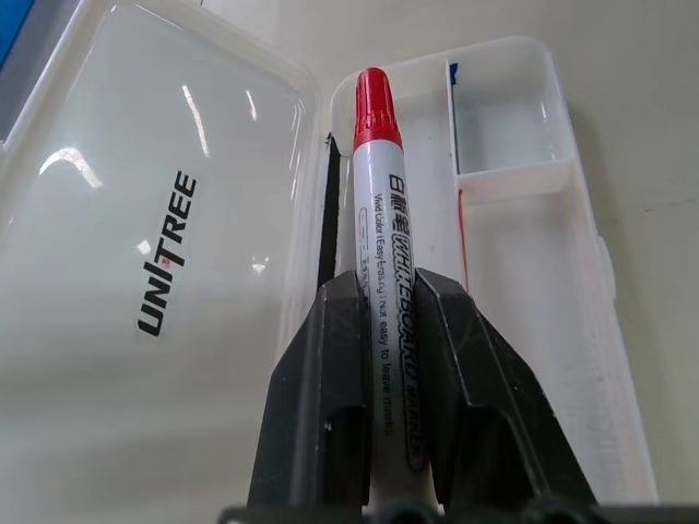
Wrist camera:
Query: What depth does the camera see the spot at (22, 197) at? In mm, please. Number only.
Result: 110
Query: What depth does the camera see the red marker at pixel (378, 143) at? In mm, please. Number only.
Result: 105
Query: Depth to the spot at (473, 230), please. In mm, please. Number only.
Result: 149
